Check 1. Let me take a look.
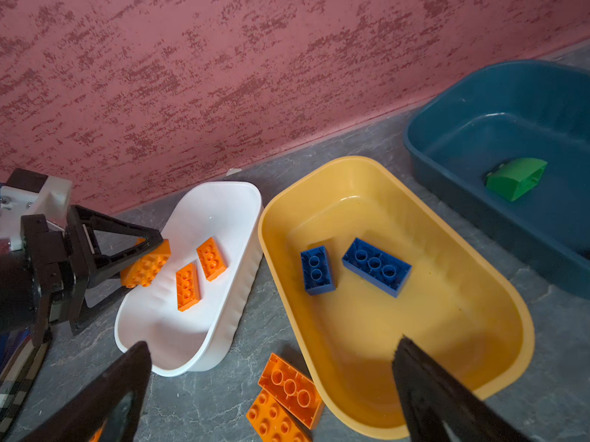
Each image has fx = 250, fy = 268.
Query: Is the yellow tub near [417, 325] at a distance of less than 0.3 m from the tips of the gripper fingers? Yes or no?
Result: yes
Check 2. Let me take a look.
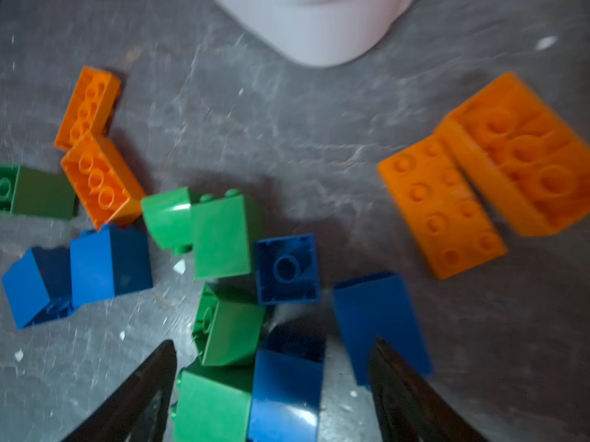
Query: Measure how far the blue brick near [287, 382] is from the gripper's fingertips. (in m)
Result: Looks like 0.030 m.
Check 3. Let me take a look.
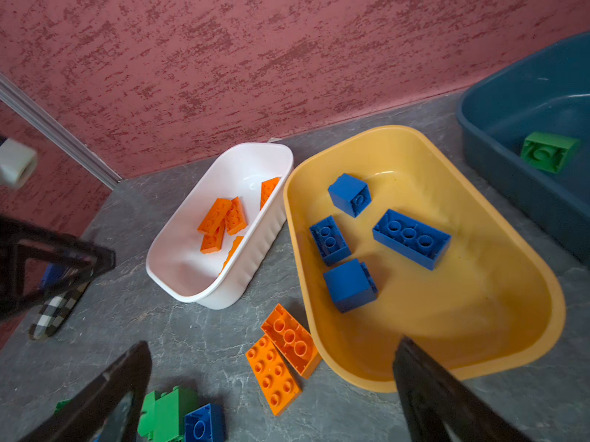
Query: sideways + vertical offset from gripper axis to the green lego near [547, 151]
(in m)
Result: 0.269 m right and 0.031 m up in the gripper's frame.
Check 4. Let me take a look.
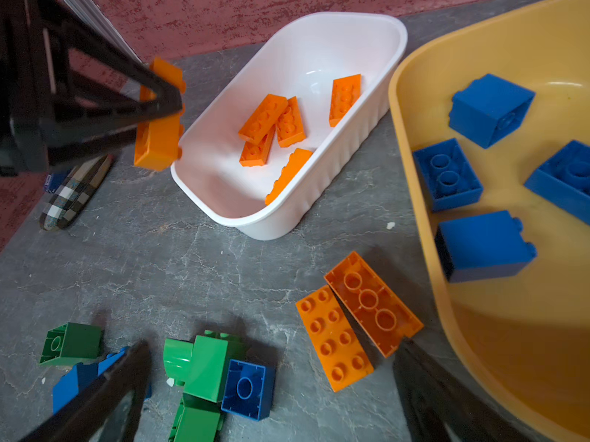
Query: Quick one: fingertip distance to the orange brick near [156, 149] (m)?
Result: Around 0.133 m, I'd say.
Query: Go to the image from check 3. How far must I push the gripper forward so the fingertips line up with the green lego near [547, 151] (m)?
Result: 0.172 m.
